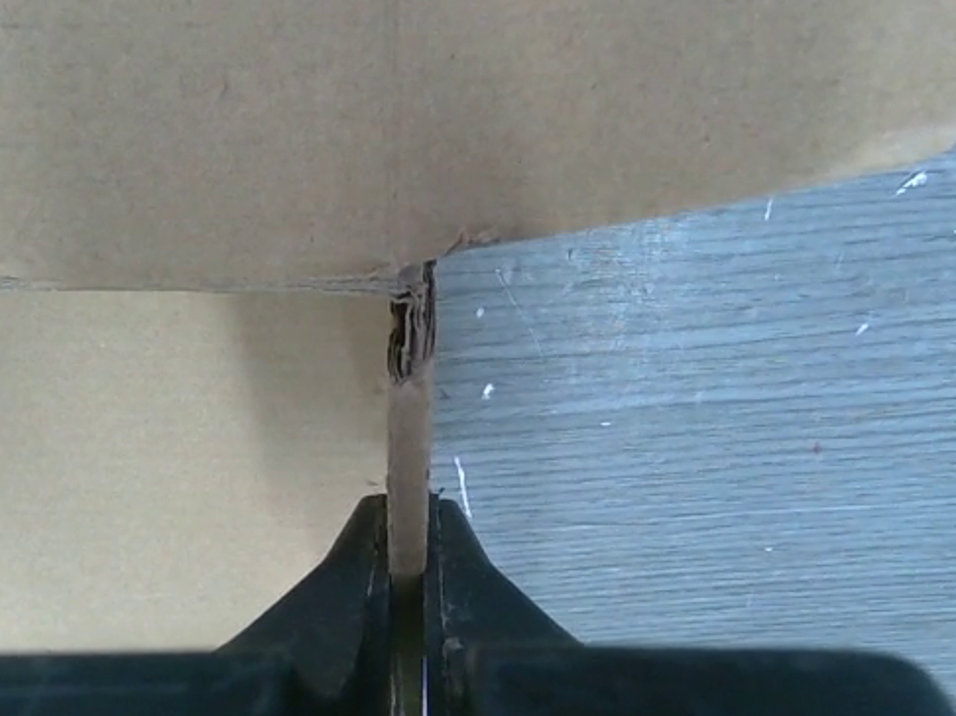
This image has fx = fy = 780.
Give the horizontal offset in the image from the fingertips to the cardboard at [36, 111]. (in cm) Looks like 6 cm left.
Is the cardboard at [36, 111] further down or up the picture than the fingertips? The cardboard at [36, 111] is further up in the picture.
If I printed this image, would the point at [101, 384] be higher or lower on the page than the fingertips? In the image, the point at [101, 384] appears higher than the fingertips.
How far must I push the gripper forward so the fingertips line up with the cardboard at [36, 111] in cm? Estimated 4 cm.
